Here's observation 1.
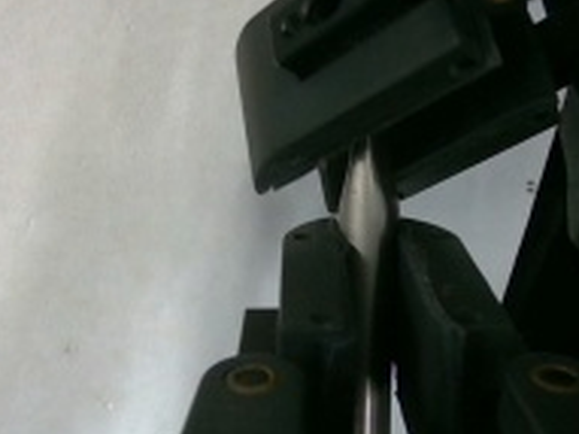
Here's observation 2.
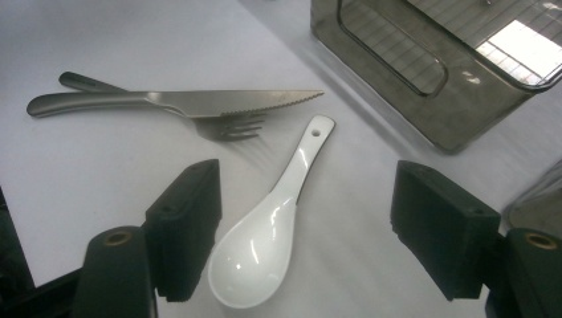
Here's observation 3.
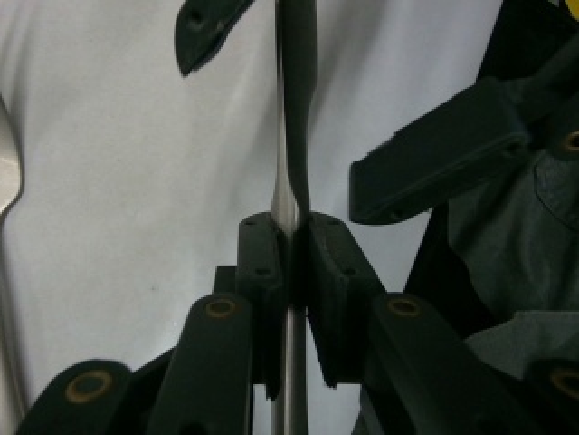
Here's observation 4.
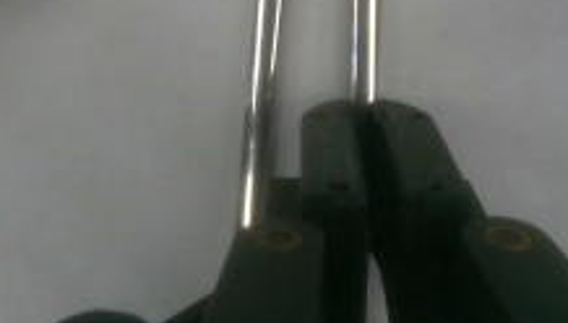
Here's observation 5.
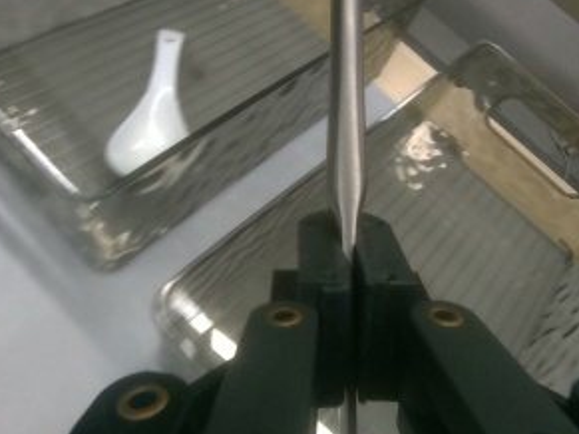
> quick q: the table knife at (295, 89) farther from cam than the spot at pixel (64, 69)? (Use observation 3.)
no
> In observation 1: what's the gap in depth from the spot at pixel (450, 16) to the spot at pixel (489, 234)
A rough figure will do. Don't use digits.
six centimetres
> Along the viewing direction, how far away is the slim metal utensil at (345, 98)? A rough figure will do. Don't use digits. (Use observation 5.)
nine centimetres
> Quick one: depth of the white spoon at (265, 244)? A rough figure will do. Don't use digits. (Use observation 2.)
seventeen centimetres
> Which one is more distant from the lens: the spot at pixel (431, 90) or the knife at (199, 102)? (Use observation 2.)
the knife at (199, 102)
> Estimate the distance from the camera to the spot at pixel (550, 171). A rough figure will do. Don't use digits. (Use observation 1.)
twenty-one centimetres
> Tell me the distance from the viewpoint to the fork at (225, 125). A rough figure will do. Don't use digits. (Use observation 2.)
twenty-one centimetres
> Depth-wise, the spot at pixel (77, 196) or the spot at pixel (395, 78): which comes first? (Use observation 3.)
the spot at pixel (77, 196)
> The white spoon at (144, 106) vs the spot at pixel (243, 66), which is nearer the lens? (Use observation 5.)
the white spoon at (144, 106)
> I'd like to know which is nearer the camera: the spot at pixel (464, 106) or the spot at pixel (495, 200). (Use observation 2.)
the spot at pixel (464, 106)
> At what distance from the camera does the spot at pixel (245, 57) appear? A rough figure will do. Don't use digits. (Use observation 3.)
fourteen centimetres
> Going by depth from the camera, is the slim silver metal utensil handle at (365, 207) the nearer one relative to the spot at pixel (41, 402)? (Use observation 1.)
yes
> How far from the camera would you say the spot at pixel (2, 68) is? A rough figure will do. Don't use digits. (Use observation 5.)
twenty-five centimetres
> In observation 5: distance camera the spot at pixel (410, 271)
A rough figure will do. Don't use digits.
eight centimetres
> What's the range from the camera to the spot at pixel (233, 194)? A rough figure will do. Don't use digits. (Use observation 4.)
eleven centimetres
